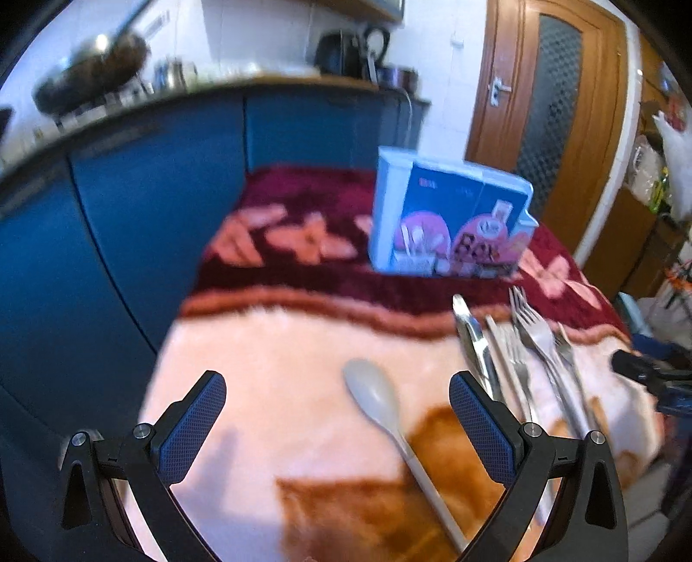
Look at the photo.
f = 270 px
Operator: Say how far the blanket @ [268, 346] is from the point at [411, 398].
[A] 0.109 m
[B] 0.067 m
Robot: [A] 0.109 m
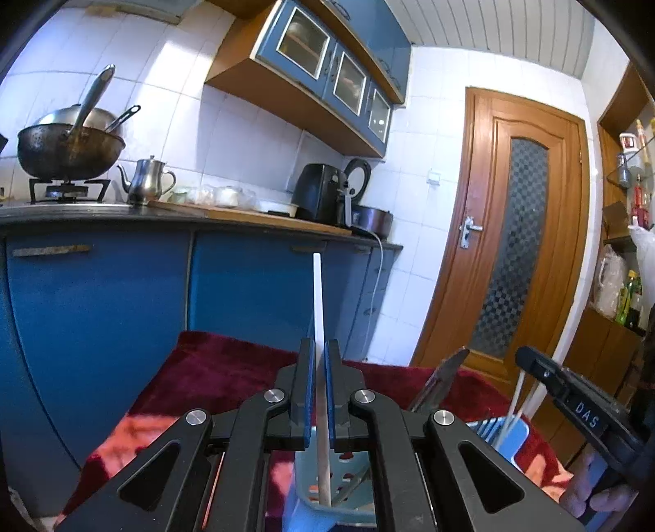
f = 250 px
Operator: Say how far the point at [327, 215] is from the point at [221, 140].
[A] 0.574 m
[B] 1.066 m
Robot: [A] 0.574 m
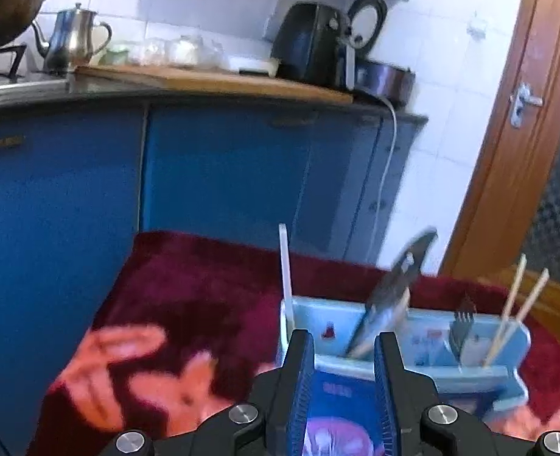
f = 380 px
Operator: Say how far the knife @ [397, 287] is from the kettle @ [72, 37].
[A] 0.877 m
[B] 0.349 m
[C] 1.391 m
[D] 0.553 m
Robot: [A] 0.877 m
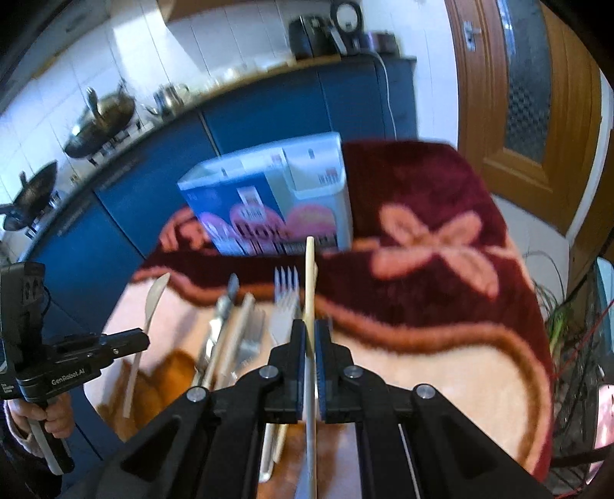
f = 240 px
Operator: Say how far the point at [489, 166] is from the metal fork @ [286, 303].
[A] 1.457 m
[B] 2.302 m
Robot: [A] 1.457 m
